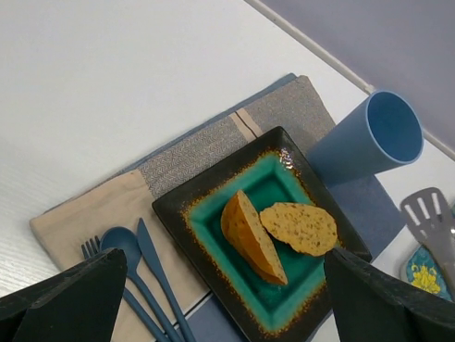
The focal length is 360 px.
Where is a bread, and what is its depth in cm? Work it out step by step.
Location: (255, 242)
Opposite edges: (228, 201), (270, 282)
Size in the image = √((270 − 228)² + (282 − 201)²) = 91 px
Actual size ≈ 9.1 cm
Depth = focal length × actual size ÷ size in the image = 360 × 9.1 ÷ 91 = 36.0 cm
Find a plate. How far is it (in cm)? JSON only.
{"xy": [219, 179], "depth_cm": 38.7}
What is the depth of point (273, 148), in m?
0.434
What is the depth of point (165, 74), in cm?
41.4
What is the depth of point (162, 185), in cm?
36.4
